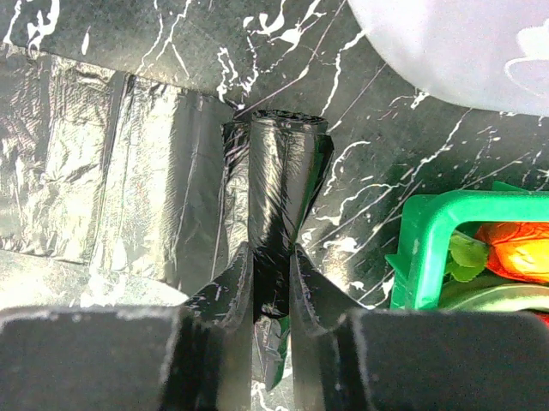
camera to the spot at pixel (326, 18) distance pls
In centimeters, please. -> 17.6 centimeters
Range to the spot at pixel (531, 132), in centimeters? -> 19.8 centimeters
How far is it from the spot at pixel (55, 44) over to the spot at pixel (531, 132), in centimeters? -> 27.2 centimeters
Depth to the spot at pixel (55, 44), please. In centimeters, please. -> 17.4 centimeters
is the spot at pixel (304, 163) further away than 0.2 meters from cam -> no
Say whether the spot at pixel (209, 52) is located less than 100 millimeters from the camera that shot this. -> no
